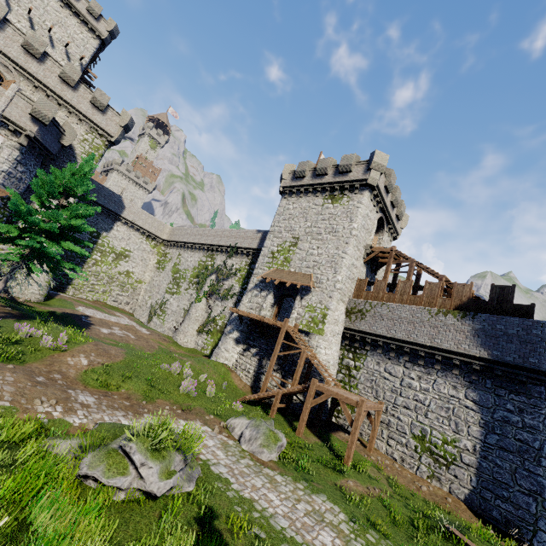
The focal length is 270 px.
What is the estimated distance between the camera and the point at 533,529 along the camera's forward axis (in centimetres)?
1206

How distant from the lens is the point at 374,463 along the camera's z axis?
15.5 m

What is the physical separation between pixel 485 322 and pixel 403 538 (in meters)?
12.0

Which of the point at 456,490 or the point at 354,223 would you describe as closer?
the point at 456,490

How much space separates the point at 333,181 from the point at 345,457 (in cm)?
2222

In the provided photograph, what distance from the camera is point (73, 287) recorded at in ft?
121

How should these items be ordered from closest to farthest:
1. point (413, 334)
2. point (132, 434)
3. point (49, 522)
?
point (49, 522) → point (132, 434) → point (413, 334)

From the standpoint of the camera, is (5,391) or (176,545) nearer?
(176,545)

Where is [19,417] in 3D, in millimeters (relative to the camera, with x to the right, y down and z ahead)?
(-7815, 4453, 8406)

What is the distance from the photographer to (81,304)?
106 feet

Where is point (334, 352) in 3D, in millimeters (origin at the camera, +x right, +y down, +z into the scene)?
(4790, 6177, 21141)

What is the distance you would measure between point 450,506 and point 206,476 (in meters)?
12.9

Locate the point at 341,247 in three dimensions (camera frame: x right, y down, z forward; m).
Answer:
(5.94, -2.18, 23.61)

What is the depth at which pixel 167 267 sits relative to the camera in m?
43.6

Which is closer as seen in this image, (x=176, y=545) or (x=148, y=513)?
(x=176, y=545)

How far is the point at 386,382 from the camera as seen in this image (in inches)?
757

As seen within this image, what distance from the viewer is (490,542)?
416 inches

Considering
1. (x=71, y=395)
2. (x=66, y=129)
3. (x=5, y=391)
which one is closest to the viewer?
(x=5, y=391)

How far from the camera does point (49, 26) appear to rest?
34.5 meters

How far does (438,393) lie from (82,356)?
68.0 feet

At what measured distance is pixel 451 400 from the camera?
633 inches

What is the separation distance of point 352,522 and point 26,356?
15375mm

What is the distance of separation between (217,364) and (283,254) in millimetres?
11851
